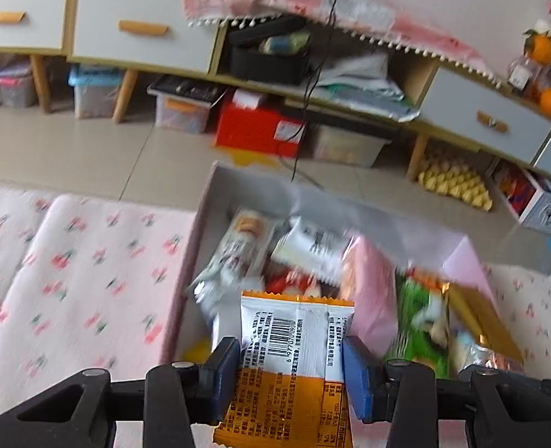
Not the pixel distance, the real one: how far is the spot at [132, 236] from the spot at [412, 101]? I need it in cm. -> 92.1
How far away from the viewer does the spot at [245, 193] sit? I need it in cm. -> 33.7
Would you say the spot at [250, 337] sits under 6.3 cm away from the camera? Write 1 for yes and 0 for no. -> 0
Check if the spot at [412, 101] is closer to camera than the spot at [515, 396]. Write 1 for yes and 0 for no. -> 0
How far is the spot at [354, 39] from where the picture was taken? I need it in cm. -> 101.1
From the camera, how far is the spot at [132, 236]? I need it in cm. -> 30.2
